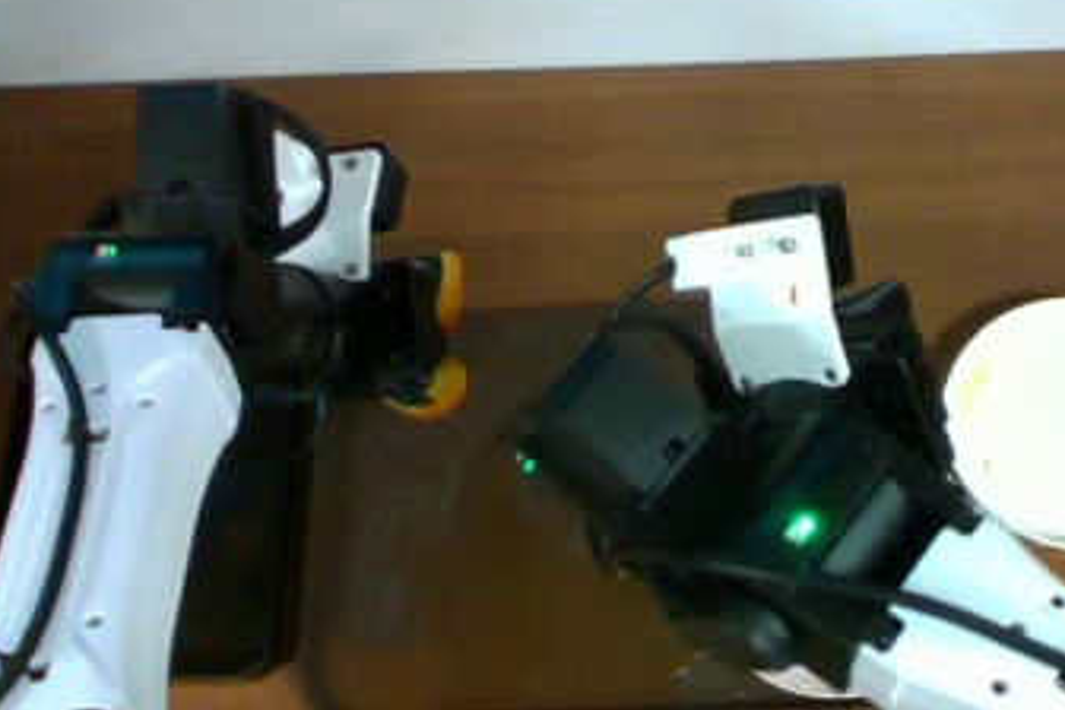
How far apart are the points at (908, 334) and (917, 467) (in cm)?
12.7
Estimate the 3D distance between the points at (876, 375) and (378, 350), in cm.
28.4
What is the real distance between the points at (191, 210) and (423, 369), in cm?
14.2
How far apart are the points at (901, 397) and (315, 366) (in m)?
0.294
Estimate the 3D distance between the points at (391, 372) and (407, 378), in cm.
1.0
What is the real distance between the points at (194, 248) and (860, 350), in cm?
26.5
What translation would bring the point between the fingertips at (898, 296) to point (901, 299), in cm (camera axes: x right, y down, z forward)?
0.0, 0.3, -1.0
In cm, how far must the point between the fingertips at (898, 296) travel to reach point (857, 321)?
8.1
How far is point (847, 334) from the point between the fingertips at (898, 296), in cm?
9.0
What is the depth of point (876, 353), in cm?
57.6
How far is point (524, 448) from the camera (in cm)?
52.4
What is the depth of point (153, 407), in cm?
52.2
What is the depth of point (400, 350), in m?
0.728
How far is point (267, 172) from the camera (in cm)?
65.5
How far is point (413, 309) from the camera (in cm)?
72.5
